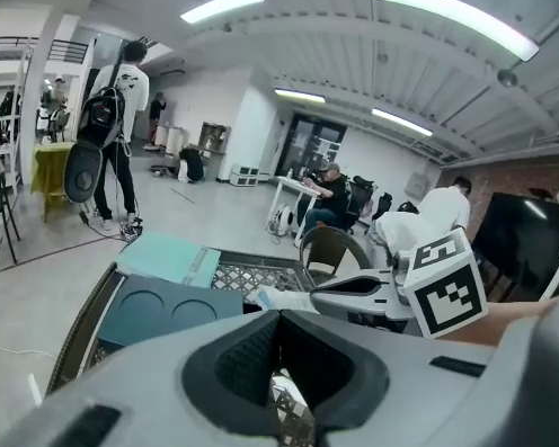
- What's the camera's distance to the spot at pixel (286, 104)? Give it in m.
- ~4.53m
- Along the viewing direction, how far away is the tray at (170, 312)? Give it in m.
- ~0.24m
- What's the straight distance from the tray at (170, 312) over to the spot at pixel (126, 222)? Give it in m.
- ~1.84m
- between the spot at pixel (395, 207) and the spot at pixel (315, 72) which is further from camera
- The spot at pixel (395, 207)
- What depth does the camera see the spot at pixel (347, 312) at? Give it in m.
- ~0.17m
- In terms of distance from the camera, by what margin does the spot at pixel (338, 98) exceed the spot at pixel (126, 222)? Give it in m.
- ~1.72m
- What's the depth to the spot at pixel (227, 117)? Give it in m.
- ~3.54m
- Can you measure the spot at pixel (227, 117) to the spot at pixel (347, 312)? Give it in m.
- ~4.44m
